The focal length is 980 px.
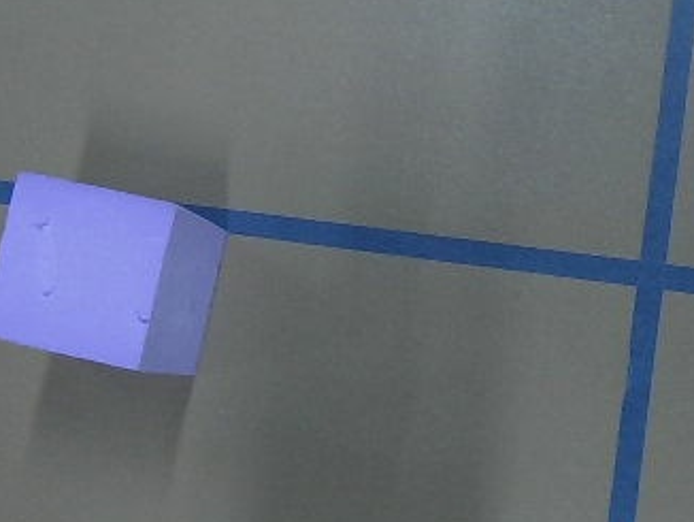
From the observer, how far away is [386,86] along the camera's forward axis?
1.328 ft

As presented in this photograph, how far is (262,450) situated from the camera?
1.282 feet

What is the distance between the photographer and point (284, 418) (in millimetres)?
391

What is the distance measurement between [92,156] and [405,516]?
0.198m

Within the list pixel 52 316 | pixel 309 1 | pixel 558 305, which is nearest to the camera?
pixel 52 316

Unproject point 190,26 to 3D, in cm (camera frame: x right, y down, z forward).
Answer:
(-6.6, -9.9, 42.3)

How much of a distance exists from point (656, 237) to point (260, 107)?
0.169 m

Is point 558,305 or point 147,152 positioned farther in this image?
point 147,152

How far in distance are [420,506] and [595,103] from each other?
173 mm

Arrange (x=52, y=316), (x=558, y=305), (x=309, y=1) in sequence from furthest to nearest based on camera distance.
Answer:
(x=309, y=1) → (x=558, y=305) → (x=52, y=316)

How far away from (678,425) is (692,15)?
0.532ft

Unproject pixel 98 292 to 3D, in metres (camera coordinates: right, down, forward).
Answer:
(-0.086, 0.011, 0.348)

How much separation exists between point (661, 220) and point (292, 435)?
16.8cm

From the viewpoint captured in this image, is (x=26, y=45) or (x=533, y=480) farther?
(x=26, y=45)

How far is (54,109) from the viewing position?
0.428 m

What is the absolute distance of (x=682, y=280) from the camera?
0.373m

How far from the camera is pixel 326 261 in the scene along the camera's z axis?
0.398m

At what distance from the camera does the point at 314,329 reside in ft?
1.295

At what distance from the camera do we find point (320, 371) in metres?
0.392

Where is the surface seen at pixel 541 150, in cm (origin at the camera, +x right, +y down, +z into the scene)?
(7.8, -4.4, 39.0)

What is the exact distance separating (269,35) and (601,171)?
0.149 m

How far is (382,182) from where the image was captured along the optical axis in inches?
15.71

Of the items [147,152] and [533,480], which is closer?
[533,480]
